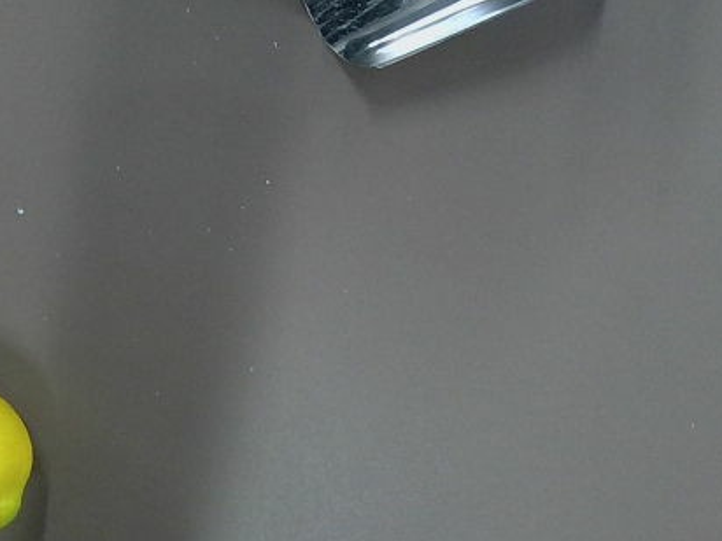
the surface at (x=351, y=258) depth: 37 centimeters
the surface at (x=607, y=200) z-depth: 36 centimeters
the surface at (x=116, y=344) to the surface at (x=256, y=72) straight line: 14 centimeters
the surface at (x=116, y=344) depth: 37 centimeters
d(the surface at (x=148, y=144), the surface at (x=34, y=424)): 14 centimeters
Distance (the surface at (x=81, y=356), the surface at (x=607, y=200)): 25 centimeters
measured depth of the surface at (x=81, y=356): 37 centimeters
